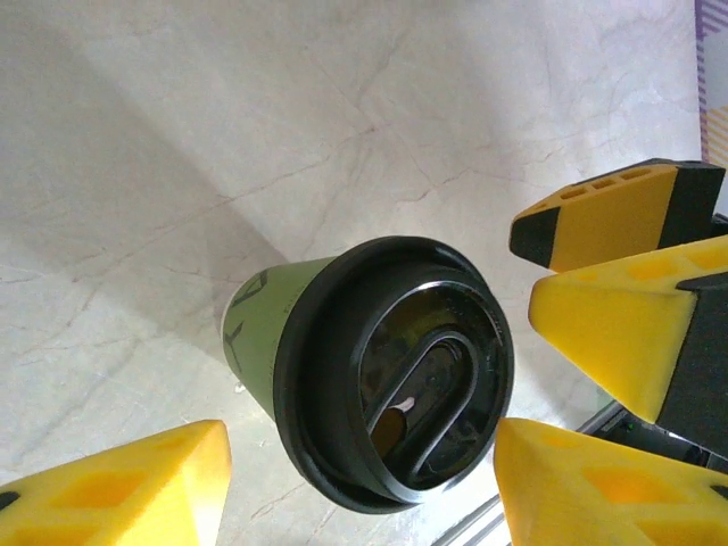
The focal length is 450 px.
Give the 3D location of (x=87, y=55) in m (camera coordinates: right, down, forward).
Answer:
(-0.112, -0.090, 0.182)

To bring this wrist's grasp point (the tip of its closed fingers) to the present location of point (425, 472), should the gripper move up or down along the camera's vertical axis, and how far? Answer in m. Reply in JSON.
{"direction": "down", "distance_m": 0.024}

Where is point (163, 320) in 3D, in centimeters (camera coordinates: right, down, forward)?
(-8.9, 2.1, 20.4)

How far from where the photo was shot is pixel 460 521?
1.057 feet

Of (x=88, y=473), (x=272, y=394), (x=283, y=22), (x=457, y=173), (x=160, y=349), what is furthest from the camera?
(x=457, y=173)

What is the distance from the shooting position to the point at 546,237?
0.593ft

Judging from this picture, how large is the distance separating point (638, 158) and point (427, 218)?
29.2 centimetres

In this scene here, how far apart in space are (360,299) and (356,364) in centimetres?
1.8

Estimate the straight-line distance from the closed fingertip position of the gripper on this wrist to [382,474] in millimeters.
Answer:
31

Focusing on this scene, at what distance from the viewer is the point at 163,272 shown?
20.3cm

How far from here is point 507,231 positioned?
1.098 ft

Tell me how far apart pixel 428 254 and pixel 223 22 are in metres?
0.16

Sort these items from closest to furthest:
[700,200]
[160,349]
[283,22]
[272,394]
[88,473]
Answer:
1. [88,473]
2. [272,394]
3. [700,200]
4. [160,349]
5. [283,22]

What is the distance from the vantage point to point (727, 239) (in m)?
0.11

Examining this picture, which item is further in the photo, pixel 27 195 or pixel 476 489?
pixel 476 489

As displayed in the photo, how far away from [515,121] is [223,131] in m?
0.22

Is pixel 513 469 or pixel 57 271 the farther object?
pixel 57 271

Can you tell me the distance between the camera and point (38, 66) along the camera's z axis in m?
0.17

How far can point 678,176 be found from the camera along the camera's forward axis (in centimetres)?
16.4

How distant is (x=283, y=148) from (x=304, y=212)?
3.5 centimetres

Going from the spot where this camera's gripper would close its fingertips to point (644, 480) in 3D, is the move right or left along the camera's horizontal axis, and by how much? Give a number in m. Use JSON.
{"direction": "right", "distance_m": 0.043}

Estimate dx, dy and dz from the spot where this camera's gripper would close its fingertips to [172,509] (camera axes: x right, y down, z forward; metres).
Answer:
(-0.029, 0.001, -0.025)

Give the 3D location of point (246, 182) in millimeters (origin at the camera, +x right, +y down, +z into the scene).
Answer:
(-55, -46, 222)

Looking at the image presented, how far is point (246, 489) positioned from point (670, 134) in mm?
537

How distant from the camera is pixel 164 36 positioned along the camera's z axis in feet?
0.65

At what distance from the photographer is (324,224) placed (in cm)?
24.8

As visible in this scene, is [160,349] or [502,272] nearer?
[160,349]
